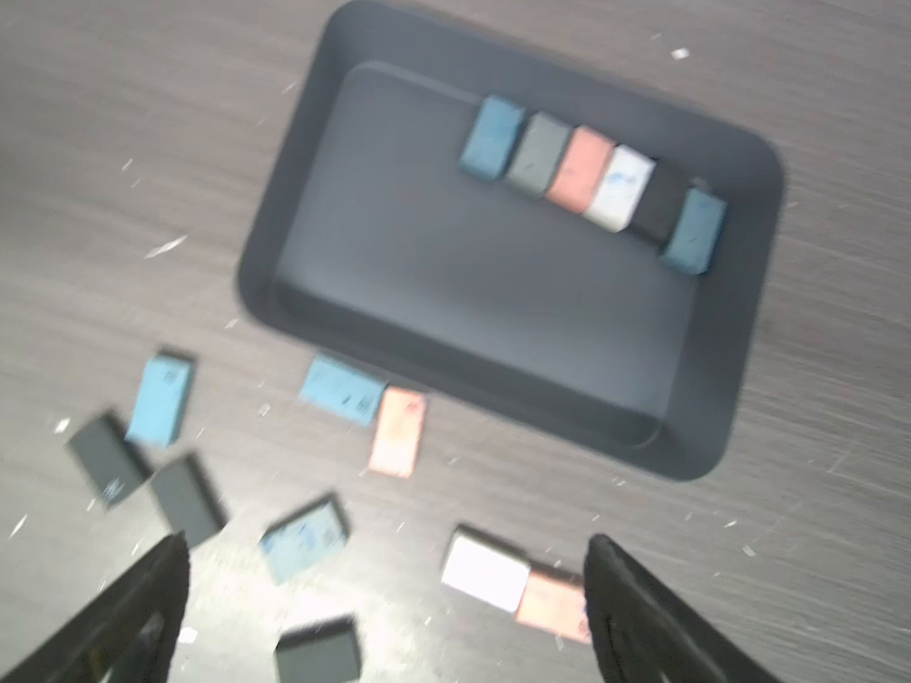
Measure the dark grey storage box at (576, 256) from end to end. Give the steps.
True span ≈ 27.4 cm
Edges: (280, 149), (756, 322)
Span in the image = sqrt((756 - 280)^2 + (322 - 149)^2) = 506 px
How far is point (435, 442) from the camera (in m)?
0.247
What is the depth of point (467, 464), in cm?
24.6
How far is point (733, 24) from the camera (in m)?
0.276
